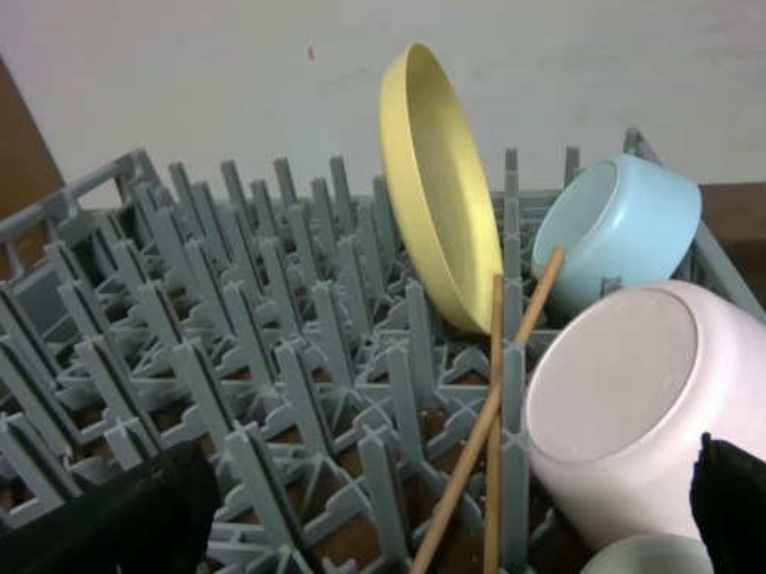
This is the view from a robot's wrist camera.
### Estimate the left/right move needed to align the gripper with the chopstick near 479,432.
0.6 inches right.

### Determine if the end effector, advanced 7.3 inches along its pointing direction, would still be short of the chopstick near 479,432.
No.

